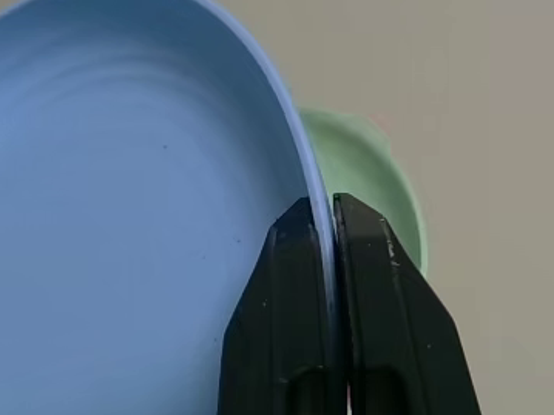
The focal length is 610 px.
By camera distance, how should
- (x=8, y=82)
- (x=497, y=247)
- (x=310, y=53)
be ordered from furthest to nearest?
(x=310, y=53) → (x=497, y=247) → (x=8, y=82)

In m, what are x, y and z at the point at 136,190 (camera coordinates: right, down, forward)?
(-0.038, -0.005, 0.165)

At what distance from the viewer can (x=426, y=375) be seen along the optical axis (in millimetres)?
81

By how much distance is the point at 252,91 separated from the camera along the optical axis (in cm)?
15.3

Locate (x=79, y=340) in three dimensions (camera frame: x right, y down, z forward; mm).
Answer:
(-50, 34, 156)

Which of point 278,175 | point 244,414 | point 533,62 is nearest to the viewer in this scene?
point 244,414

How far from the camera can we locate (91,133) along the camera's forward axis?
17.9 centimetres

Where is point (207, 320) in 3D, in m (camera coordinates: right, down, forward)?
(-0.016, 0.026, 0.144)

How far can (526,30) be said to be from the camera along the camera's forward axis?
31.2 centimetres

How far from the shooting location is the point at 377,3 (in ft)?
1.206

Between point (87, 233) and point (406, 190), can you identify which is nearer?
point (87, 233)

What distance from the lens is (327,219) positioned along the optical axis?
116mm

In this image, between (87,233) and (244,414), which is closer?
(244,414)

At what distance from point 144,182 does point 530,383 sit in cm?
14.8

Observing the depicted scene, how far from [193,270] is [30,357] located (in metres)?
0.051

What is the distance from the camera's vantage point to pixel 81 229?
168 millimetres

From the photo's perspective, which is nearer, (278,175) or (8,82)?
(278,175)

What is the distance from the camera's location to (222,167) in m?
0.155

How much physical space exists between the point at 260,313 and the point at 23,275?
10.3 centimetres

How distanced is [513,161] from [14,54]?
8.00 inches

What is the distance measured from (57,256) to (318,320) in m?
0.102

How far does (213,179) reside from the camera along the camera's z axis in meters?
0.155

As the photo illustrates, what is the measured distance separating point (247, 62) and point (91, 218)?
0.060 metres
